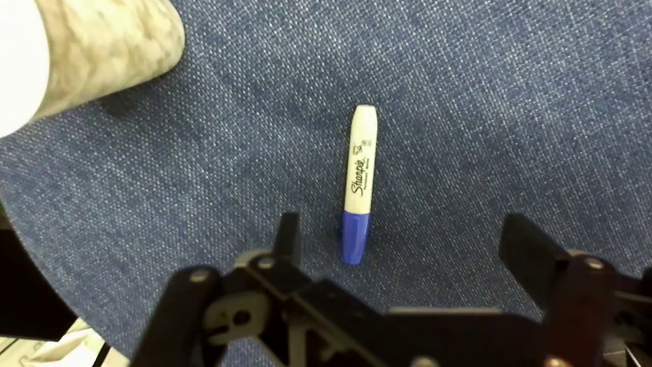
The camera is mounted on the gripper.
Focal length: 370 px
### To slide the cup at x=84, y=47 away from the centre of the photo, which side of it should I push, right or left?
right

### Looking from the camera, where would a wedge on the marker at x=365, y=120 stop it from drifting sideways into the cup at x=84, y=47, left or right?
left

